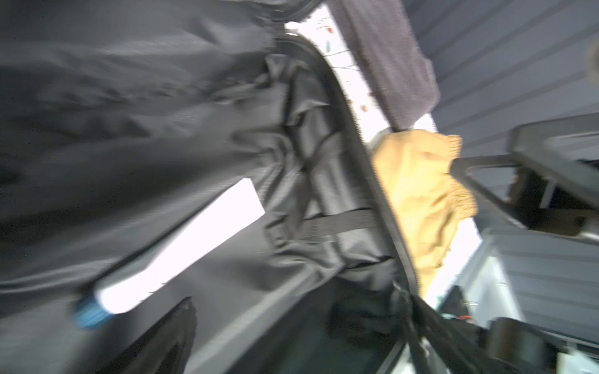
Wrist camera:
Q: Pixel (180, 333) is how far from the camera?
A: Maybe 8.2 cm.
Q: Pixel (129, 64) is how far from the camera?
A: Maybe 13.8 cm.
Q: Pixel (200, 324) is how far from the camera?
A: Maybe 20.1 cm.
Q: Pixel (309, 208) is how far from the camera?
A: Maybe 25.7 cm.
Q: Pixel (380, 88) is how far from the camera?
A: Maybe 40.2 cm.
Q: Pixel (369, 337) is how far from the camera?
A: Maybe 23.4 cm.
